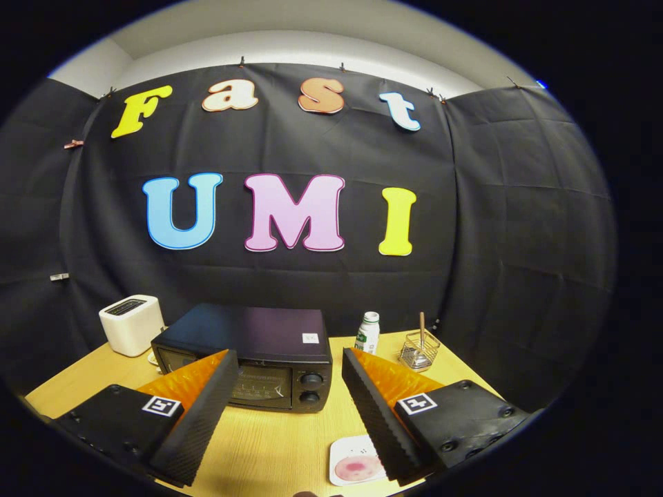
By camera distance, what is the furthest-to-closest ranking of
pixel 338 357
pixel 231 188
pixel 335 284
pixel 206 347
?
pixel 335 284 > pixel 231 188 > pixel 338 357 > pixel 206 347

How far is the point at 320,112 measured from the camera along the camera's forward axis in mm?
811

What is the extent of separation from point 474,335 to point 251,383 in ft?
3.48

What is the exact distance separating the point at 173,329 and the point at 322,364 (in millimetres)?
300

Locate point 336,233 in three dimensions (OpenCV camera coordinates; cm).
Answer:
(2.1, -6.4, 85.3)

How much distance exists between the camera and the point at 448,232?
1013 mm

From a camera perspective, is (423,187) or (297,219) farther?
(423,187)

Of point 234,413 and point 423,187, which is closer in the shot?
point 234,413

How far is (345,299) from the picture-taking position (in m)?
0.89

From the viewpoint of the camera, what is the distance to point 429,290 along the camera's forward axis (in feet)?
3.29

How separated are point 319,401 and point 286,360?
0.13m

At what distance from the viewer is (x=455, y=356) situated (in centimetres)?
56.3

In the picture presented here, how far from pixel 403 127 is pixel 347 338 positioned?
1094 millimetres

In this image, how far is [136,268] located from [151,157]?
53.0cm

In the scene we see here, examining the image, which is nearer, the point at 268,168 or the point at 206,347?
the point at 206,347

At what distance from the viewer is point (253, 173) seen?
2.488 ft

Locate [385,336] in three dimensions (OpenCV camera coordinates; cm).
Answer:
(20.7, 35.7, 74.5)

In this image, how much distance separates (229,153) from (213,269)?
0.51 meters

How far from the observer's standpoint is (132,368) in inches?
13.37

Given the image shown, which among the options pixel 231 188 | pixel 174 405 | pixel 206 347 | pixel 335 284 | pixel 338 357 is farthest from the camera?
pixel 335 284

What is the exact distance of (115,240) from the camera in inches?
23.53

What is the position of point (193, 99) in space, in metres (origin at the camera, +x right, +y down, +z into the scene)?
(-0.563, -0.784, 0.644)

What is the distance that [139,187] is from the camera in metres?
0.63
